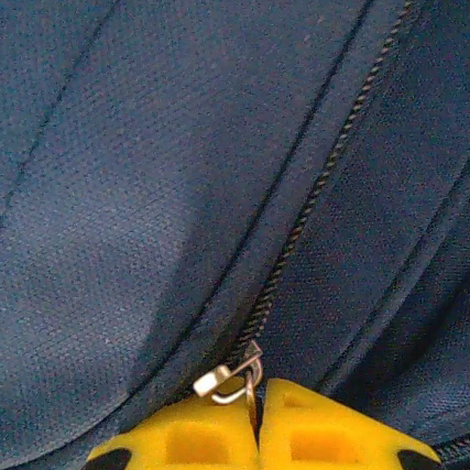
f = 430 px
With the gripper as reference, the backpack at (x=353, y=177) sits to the right.
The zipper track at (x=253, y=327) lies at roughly 8.4 centimeters from the camera.
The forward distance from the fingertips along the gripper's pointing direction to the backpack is 3.0 centimeters.
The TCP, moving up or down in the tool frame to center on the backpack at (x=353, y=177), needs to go 4.1 centimeters up.
